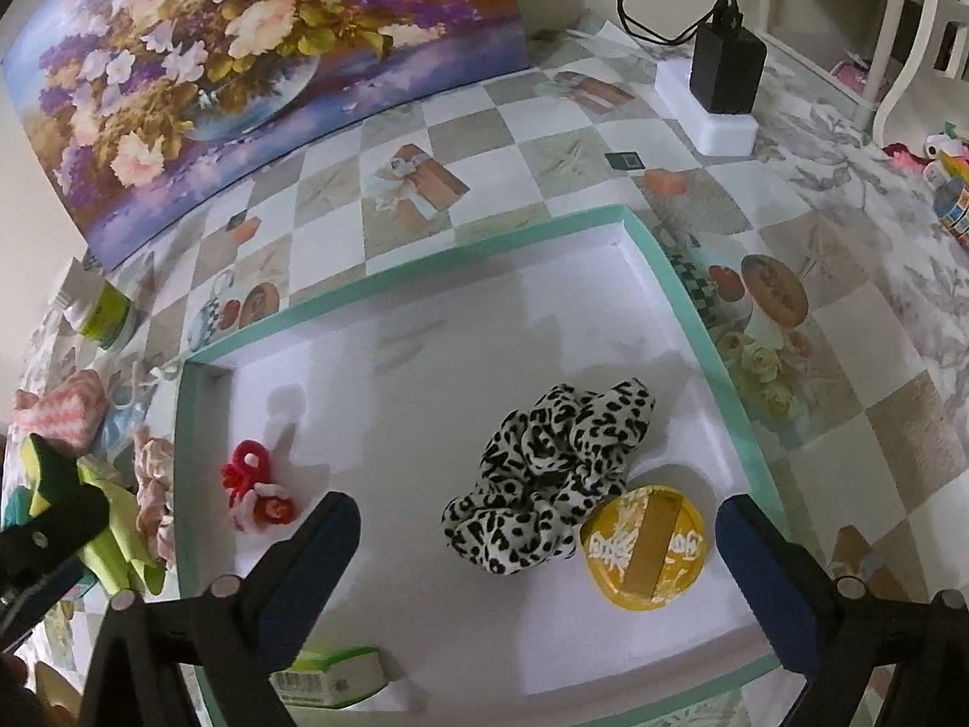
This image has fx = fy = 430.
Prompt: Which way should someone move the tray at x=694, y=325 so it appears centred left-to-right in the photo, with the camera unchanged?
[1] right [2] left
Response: [2]

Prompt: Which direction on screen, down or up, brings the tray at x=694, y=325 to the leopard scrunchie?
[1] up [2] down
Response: [2]

